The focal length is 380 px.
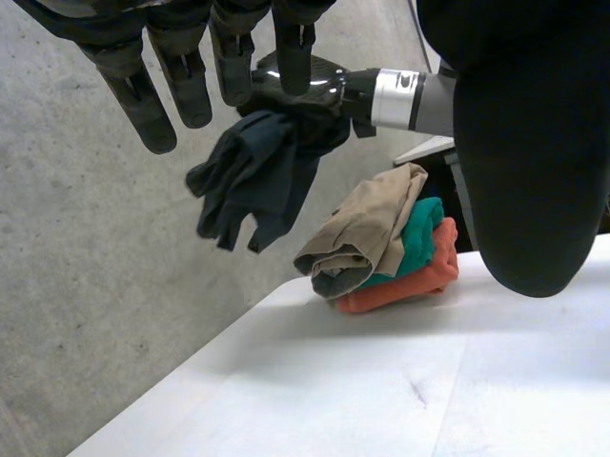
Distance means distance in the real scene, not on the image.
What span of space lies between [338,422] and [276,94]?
0.378 meters

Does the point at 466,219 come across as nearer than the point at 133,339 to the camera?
No

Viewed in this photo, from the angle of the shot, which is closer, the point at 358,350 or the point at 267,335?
the point at 358,350

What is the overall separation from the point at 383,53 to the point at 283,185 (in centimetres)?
178.3

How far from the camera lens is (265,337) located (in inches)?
28.23

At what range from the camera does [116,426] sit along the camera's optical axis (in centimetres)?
60.2

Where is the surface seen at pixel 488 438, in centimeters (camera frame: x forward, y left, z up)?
(33.3, -16.4, -18.6)

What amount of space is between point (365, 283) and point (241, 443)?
29.3cm

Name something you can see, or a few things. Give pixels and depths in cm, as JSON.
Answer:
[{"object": "khaki garment", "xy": [367, 233], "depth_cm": 54.7}]

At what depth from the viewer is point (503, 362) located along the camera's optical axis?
0.418 meters

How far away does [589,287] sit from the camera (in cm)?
49.1

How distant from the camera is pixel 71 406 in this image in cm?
59.1

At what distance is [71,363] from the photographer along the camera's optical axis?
602mm

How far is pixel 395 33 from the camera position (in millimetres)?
2139

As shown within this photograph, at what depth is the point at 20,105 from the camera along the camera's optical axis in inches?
23.92

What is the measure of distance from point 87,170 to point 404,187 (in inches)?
22.10

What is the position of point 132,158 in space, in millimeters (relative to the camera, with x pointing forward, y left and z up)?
(748, 347, 147)

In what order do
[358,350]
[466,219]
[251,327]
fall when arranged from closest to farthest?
[358,350]
[251,327]
[466,219]
